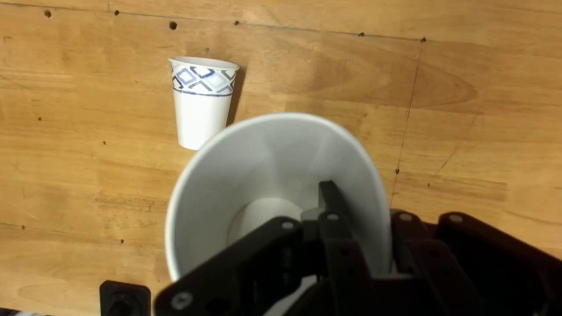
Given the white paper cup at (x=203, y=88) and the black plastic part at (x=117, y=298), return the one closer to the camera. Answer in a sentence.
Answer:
When the white paper cup at (x=203, y=88) and the black plastic part at (x=117, y=298) are compared by distance to the camera, the closer is the white paper cup.
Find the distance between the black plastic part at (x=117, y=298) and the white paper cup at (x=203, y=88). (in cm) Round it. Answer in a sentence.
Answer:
The Euclidean distance from the black plastic part at (x=117, y=298) to the white paper cup at (x=203, y=88) measures 36 centimetres.
